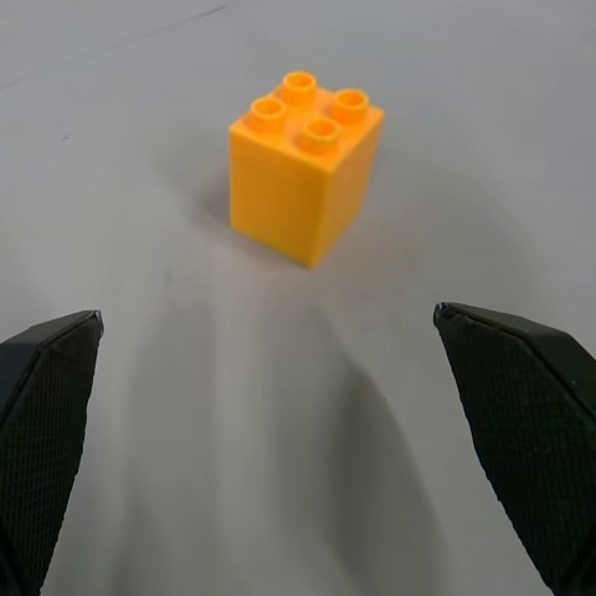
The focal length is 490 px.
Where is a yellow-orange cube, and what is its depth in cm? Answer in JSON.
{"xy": [303, 145], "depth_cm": 12.7}
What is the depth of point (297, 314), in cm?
14.3
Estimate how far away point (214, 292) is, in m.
0.15
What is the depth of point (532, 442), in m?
0.07
